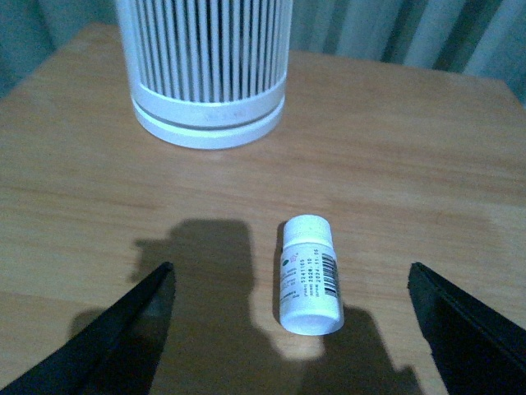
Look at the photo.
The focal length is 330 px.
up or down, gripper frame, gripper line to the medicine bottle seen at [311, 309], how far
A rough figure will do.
Down 4 cm

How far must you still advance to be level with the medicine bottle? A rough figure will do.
Roughly 2 cm

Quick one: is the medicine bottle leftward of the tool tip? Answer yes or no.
No

